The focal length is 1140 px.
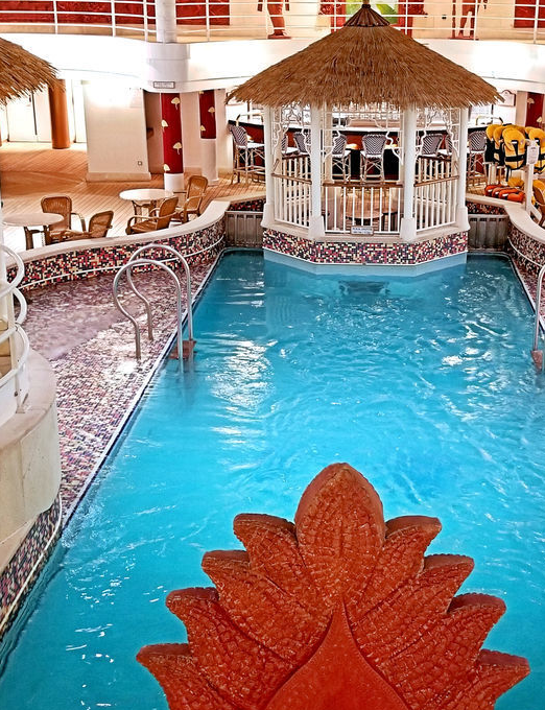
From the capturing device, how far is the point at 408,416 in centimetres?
912

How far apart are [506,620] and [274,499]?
199cm

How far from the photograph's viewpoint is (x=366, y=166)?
55.3 feet

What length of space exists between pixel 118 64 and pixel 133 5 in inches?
245

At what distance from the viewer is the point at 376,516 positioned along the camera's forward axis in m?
3.33

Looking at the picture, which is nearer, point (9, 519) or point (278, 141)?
point (9, 519)

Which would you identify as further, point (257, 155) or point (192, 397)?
point (257, 155)

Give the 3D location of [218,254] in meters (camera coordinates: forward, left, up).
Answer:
(14.97, 0.70, 1.32)

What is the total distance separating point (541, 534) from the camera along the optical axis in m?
7.17

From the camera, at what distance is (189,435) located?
8773mm

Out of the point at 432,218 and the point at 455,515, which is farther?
the point at 432,218

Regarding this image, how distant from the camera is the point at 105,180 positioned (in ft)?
63.3

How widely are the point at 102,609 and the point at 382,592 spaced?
3.44m

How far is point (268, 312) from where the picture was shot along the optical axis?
1225cm

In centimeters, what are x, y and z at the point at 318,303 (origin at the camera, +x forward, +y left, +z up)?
(1256, -52, 57)

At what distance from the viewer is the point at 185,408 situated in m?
9.34

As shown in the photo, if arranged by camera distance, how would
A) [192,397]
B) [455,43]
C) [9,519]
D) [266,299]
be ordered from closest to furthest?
[9,519] → [192,397] → [266,299] → [455,43]

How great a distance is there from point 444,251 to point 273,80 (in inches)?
117

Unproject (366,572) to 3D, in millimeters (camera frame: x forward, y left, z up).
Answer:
(3322, -277, -637)

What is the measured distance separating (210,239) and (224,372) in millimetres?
4753

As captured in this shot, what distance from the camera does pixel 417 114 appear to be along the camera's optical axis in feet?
44.4

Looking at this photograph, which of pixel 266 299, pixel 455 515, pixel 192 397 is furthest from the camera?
pixel 266 299

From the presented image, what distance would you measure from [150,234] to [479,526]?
7485mm
